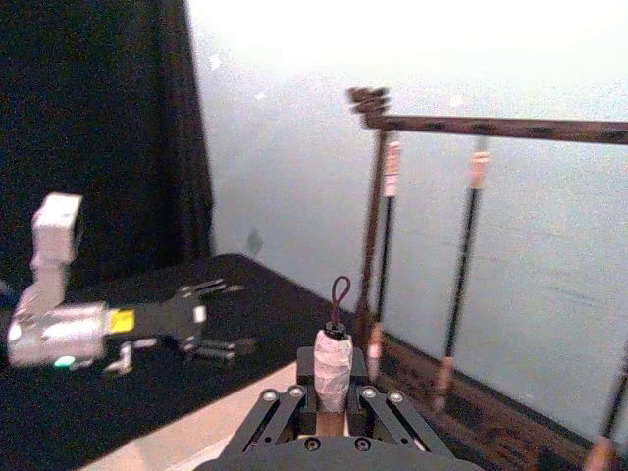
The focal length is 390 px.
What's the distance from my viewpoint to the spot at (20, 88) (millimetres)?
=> 752
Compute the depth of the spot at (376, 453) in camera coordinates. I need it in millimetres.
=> 93
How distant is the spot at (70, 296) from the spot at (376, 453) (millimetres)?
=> 823
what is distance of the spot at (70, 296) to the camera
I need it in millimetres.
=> 751
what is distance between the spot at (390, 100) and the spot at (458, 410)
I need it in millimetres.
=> 403
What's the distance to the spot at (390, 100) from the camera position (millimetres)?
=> 539
